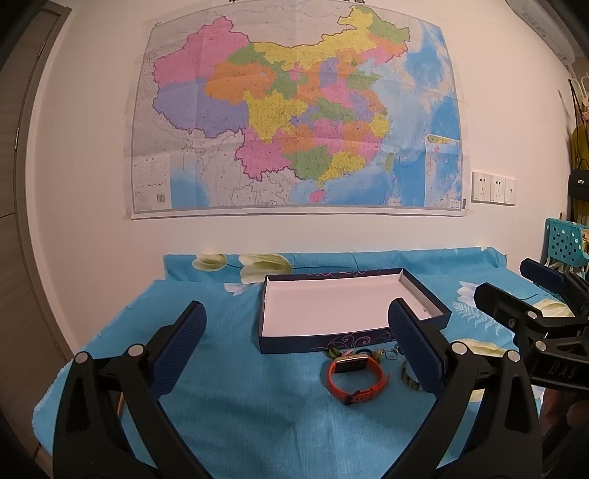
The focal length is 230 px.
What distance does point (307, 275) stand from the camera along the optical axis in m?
0.445

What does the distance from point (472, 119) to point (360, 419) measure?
740 mm

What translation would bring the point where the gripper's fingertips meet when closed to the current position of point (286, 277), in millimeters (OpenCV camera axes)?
(-18, 44, 313)

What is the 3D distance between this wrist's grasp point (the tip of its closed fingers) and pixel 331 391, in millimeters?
160

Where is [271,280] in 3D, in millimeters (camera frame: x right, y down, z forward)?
(-50, 84, 441)

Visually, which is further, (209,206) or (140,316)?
(209,206)

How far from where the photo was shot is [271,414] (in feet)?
0.584

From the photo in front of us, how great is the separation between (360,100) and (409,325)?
1.671 feet

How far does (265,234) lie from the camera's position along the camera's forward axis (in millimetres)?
520

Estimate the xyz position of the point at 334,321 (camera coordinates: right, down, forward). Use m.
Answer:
(0.061, 0.134, 0.342)

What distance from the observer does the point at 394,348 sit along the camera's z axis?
267 millimetres

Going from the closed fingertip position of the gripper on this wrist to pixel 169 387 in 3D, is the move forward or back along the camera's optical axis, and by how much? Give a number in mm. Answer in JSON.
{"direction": "back", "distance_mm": 68}

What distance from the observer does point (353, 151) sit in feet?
1.545

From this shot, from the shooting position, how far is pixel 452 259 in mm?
516

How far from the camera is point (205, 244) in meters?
0.524

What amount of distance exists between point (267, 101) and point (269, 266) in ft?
1.237

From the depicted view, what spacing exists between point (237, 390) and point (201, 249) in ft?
1.274

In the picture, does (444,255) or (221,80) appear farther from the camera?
(444,255)

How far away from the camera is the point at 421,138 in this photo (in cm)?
46.1

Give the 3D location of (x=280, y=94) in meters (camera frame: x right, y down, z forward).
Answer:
(-0.035, -0.321, 0.435)

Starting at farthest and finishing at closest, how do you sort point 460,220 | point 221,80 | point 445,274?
1. point 460,220
2. point 445,274
3. point 221,80

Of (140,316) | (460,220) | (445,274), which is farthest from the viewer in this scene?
(460,220)

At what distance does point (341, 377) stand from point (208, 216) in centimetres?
43.9

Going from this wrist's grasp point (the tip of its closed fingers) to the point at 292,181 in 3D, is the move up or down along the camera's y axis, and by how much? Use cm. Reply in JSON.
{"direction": "up", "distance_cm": 15.8}

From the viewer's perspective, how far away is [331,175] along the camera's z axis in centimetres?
48.6

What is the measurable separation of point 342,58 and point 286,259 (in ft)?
1.670

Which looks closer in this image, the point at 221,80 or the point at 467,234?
the point at 221,80
